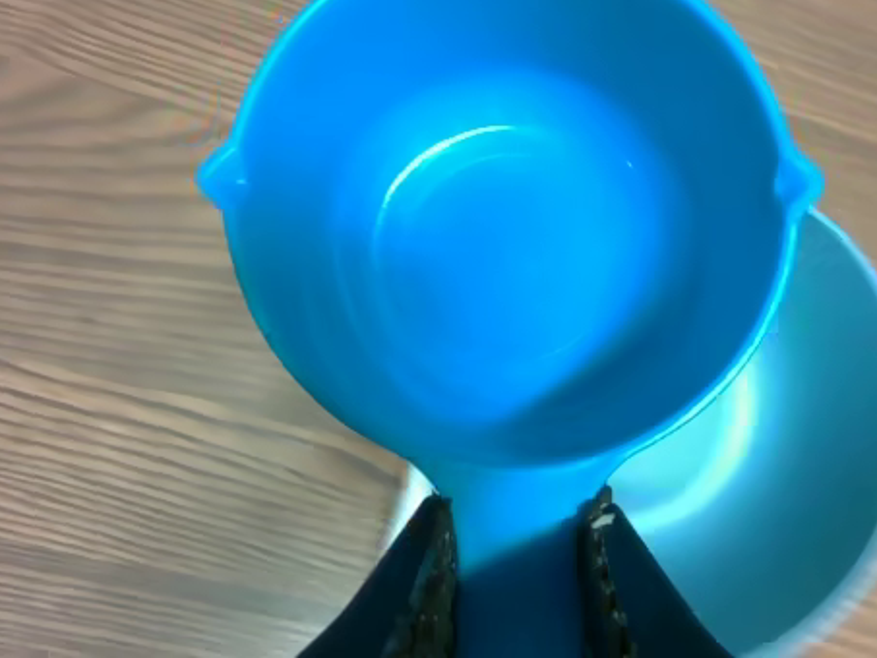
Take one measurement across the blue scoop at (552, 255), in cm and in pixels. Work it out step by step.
Real span ≈ 8.3 cm
Opposite edges: (320, 399), (780, 115)
Span in pixels = √((780 − 320)² + (399 − 115)²) = 541 px
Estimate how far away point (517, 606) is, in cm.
8.5
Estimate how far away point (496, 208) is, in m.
0.133
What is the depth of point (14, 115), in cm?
26.0
